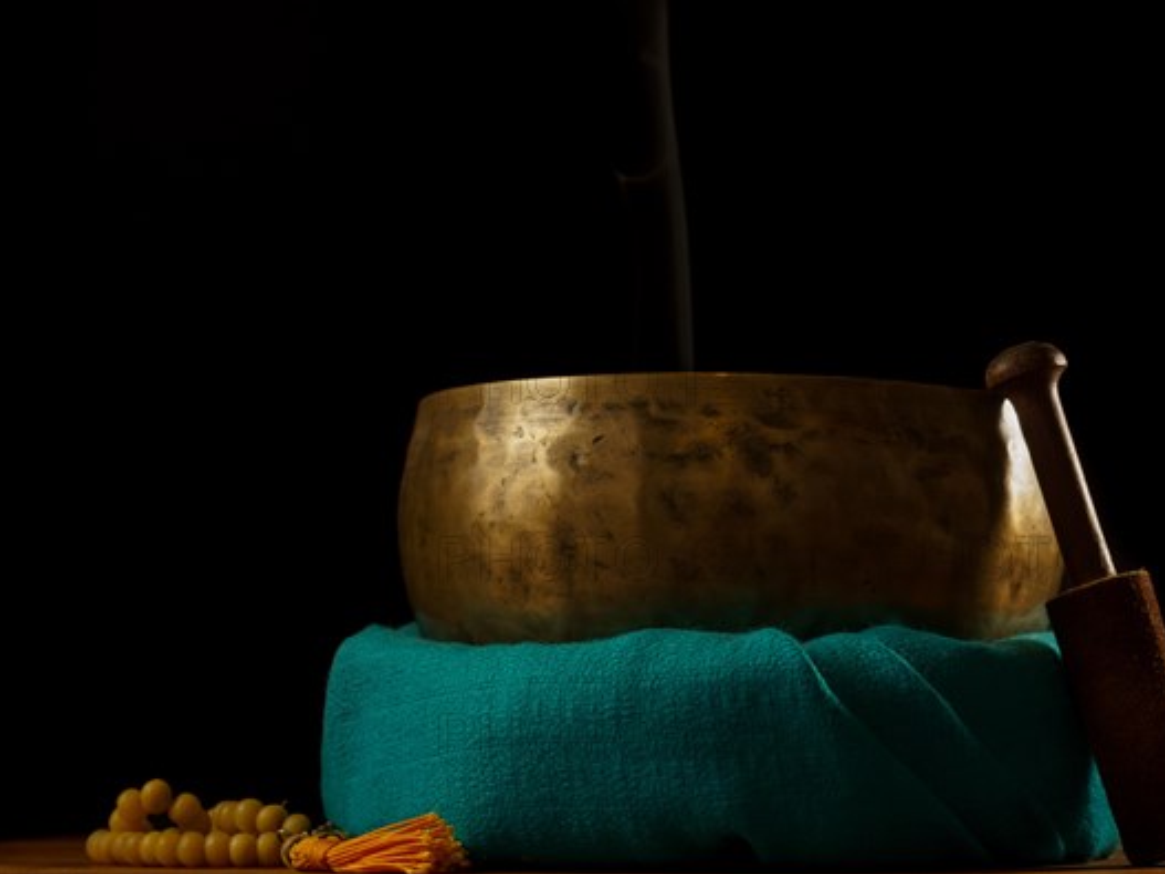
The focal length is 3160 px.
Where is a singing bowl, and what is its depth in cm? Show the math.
Pixel: (717, 505)
Edges: (399, 505), (1042, 512)
Size in the image = √((1042 − 399)² + (512 − 505)²) = 643 px
Actual size ≈ 22.9 cm
Depth = focal length × actual size / size in the image = 3160 × 22.9 / 643 = 112.5 cm
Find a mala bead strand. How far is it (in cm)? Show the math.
Pixel: (193, 830)
Edges: (93, 830), (308, 830)
Size in the image = 308 − 93 = 215 px
Actual size ≈ 8.0 cm
Depth = focal length × actual size / size in the image = 3160 × 8.0 / 215 = 117.6 cm
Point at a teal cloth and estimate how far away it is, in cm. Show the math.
Pixel: (719, 751)
Edges: (328, 737), (1090, 764)
Size in the image = √((1090 − 328)² + (764 − 737)²) = 762 px
Actual size ≈ 26.3 cm
Depth = focal length × actual size / size in the image = 3160 × 26.3 / 762 = 109.1 cm
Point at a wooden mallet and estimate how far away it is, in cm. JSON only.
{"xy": [1110, 642], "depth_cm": 109.5}
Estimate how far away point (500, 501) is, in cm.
113.3
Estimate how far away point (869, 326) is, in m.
1.483
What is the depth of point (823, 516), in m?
1.112
